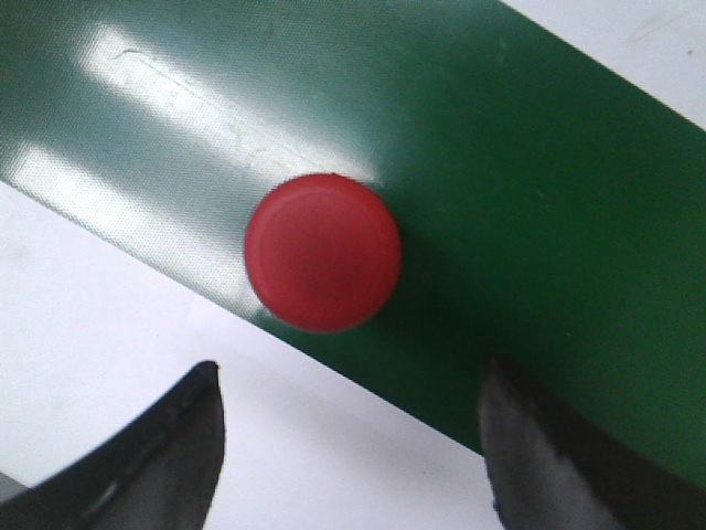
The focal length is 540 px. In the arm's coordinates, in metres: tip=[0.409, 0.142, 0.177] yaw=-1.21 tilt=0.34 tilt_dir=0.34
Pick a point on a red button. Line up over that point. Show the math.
Red button: at (322, 236)
Where the gripper would land: (359, 331)
Error right in the picture ≈ -0.009 m
Error up in the picture ≈ 0.035 m
Picture right, in the arm's axes = (cos(yaw), sin(yaw)) = (cos(-1.21), sin(-1.21)) = (0.353, -0.936)
Picture up, in the arm's axes = (-sin(yaw), cos(yaw)) = (0.936, 0.353)
Move = error right · picture right + error up · picture up = -0.009 · (0.353, -0.936) + 0.035 · (0.936, 0.353) = (0.030, 0.021) m
Target = tip + move = (0.409, 0.142) + (0.030, 0.021) = (0.439, 0.163) m
Length of the move = √(0.030² + 0.021²) = 0.037 m
Lined up already (within 0.02 m)? 0.037 ≥ 0.02, so no
